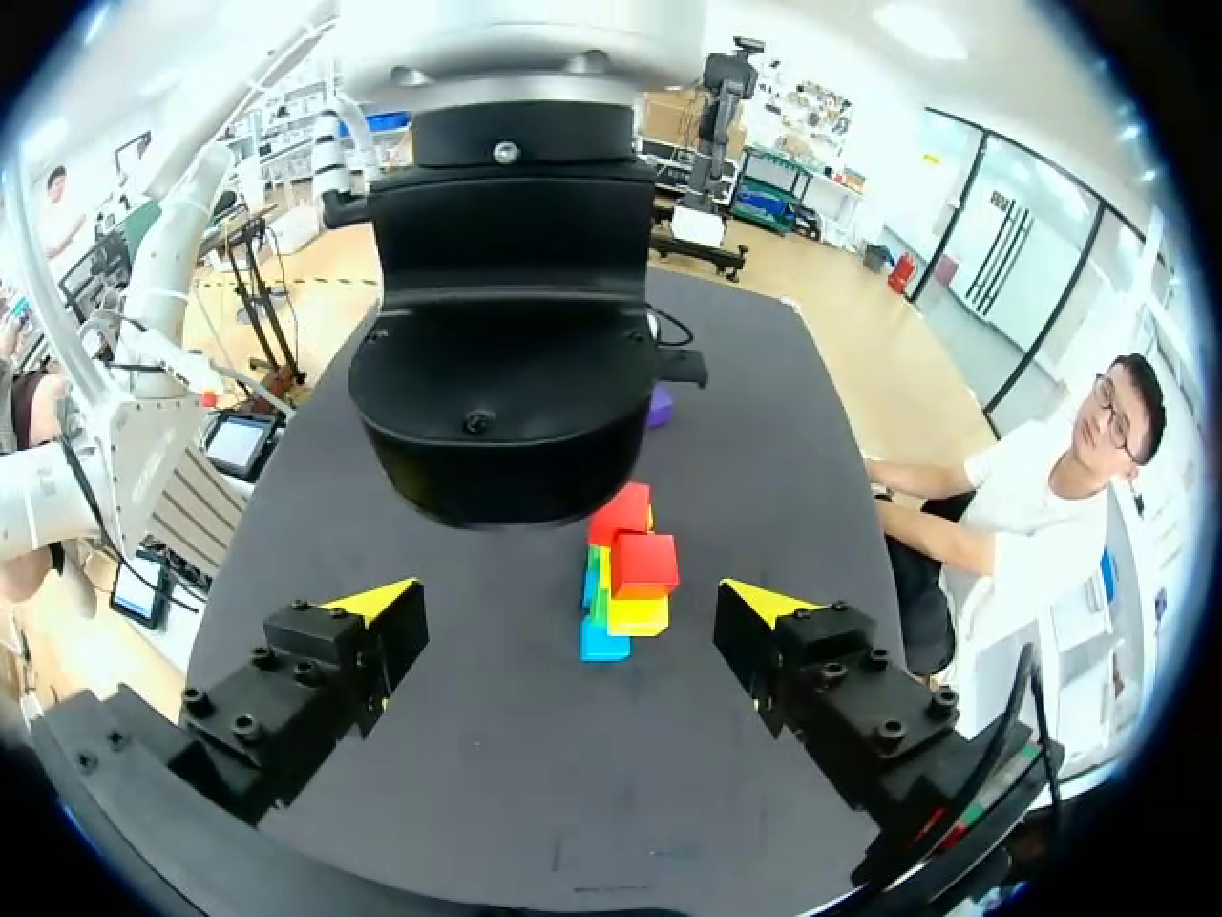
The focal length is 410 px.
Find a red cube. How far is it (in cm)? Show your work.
Position in the image: (642, 558)
Edge pixels: (611, 566), (676, 566)
Size in pixels = 676 - 611 = 65 px
Real size ≈ 3.4 cm
Depth = focal length * real size / size in pixels = 410 * 3.4 / 65 = 21.4 cm
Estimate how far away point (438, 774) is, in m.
0.198
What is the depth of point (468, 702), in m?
0.237
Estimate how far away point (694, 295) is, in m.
0.597
